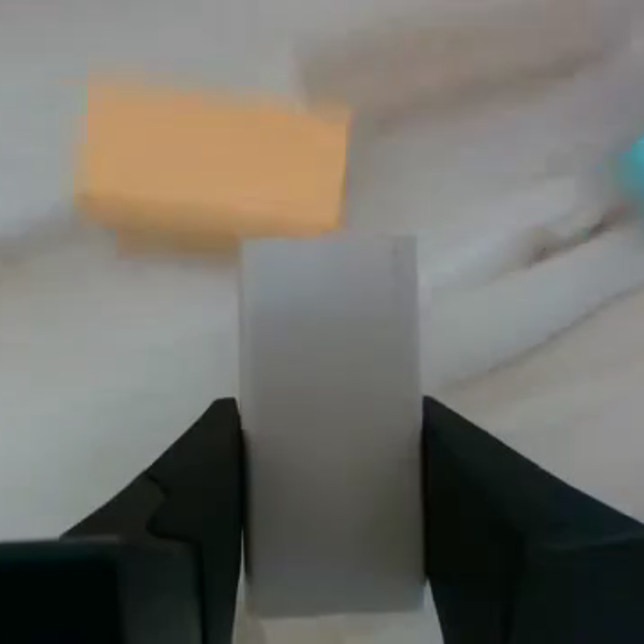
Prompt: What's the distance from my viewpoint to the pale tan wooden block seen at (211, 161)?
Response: 0.13m

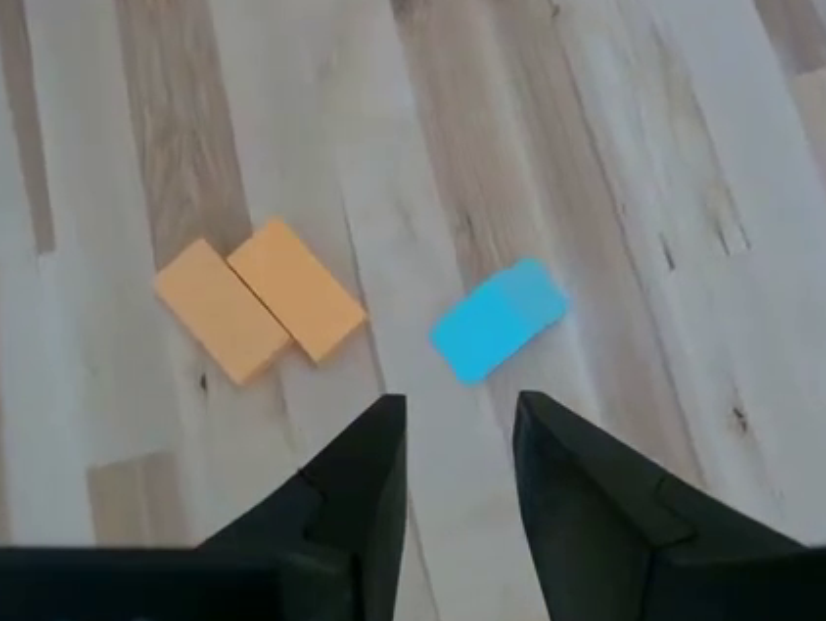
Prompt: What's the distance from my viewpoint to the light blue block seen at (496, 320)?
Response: 0.26m

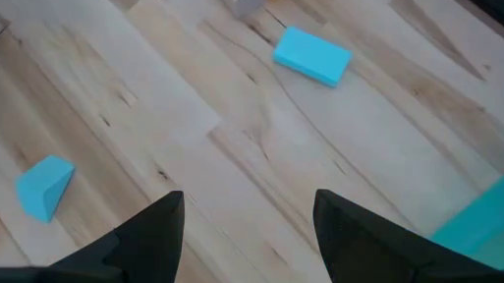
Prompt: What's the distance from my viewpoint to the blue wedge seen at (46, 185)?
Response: 0.28m

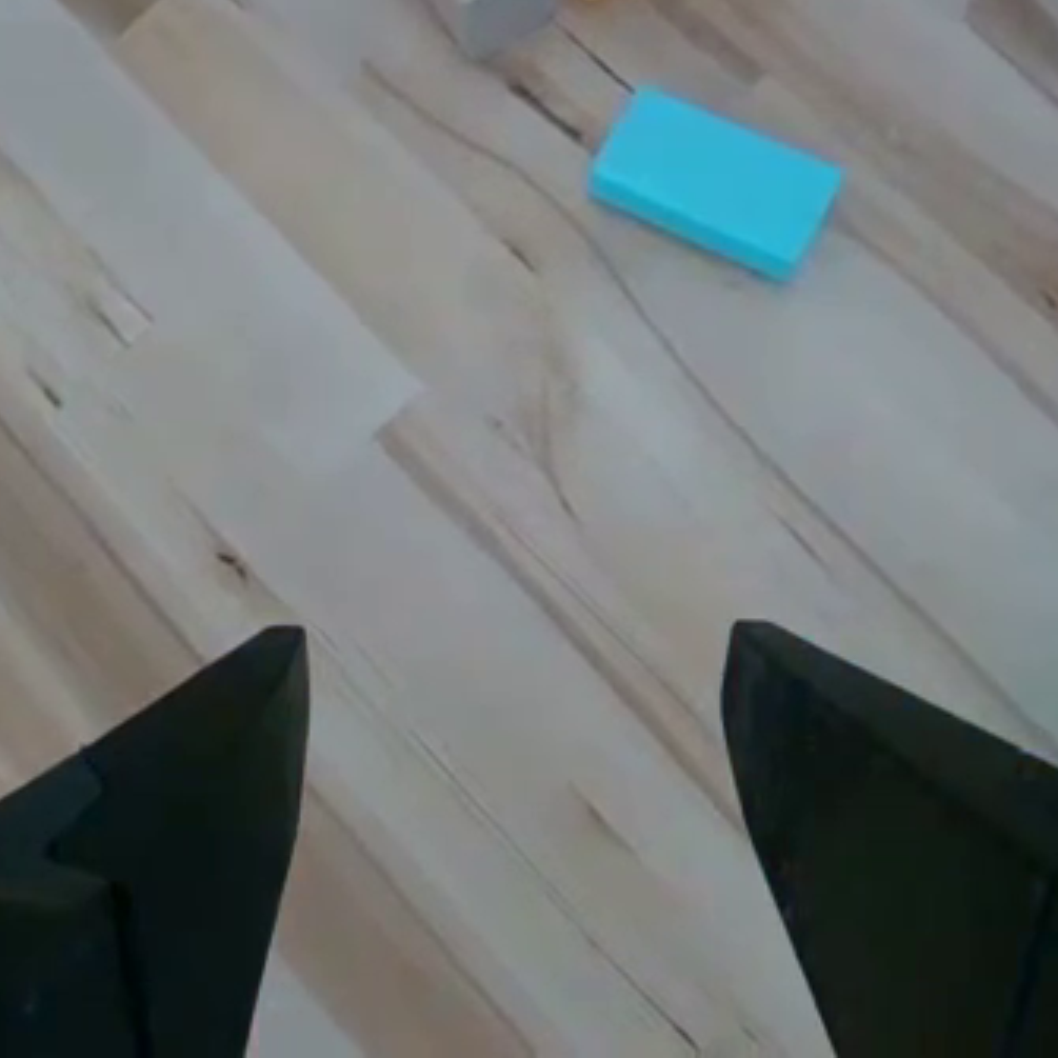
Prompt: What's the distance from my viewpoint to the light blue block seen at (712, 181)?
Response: 0.27m

